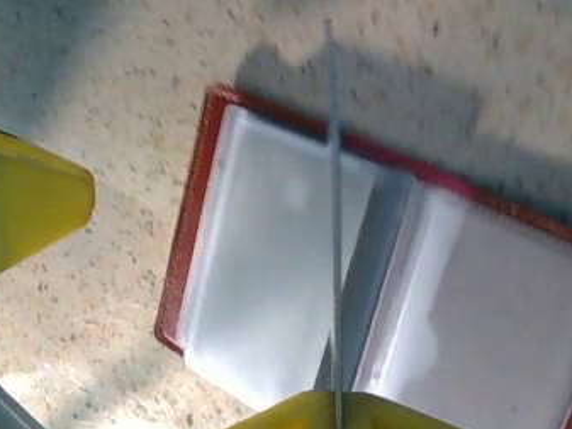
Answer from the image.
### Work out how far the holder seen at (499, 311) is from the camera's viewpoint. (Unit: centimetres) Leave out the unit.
17.9

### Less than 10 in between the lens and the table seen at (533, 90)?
Yep.

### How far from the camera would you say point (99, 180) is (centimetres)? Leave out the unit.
28.1

